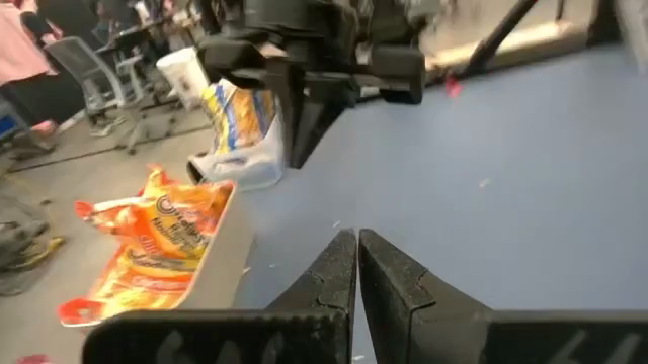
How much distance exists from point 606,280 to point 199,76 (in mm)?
3866

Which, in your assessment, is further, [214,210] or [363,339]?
[214,210]

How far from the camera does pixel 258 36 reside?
0.258 metres

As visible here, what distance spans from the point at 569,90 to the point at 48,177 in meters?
4.459

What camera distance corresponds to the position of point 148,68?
142.66 inches

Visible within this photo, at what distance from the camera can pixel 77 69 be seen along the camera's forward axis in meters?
2.945

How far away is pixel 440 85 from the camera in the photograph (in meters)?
0.652

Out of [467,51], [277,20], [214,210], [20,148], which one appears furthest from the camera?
[20,148]

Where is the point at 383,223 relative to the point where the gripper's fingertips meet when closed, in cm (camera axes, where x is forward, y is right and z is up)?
(29.3, 5.9, -2.8)

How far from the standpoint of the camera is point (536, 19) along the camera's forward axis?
2.202ft

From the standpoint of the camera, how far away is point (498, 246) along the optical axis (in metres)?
0.330

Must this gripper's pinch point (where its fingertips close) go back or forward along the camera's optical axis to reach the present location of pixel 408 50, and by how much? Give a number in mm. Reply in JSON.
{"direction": "forward", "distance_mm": 128}

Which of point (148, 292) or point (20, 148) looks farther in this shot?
point (20, 148)

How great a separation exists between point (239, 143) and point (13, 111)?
4.882 metres

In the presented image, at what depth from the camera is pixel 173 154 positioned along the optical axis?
3041mm

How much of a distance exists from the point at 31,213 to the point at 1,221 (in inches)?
7.87

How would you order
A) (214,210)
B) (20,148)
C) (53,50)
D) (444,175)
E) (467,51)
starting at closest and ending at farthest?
(214,210)
(444,175)
(467,51)
(53,50)
(20,148)

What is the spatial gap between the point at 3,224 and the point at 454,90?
3.336 meters

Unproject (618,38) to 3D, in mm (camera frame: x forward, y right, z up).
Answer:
(574, 515, 259)

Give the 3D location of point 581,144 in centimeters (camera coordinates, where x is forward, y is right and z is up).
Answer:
(40.9, 32.1, 5.2)

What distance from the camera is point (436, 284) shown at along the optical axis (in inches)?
2.67

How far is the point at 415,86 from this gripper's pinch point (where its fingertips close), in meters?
0.171

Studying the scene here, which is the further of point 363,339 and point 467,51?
point 467,51

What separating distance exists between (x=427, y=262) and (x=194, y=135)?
10.867 ft

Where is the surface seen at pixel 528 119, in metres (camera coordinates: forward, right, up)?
(0.481, 0.298, 0.097)

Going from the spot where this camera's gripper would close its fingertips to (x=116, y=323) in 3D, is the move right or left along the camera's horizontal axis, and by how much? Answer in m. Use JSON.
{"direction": "left", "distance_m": 0.033}

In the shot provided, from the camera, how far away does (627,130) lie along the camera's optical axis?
0.402 m
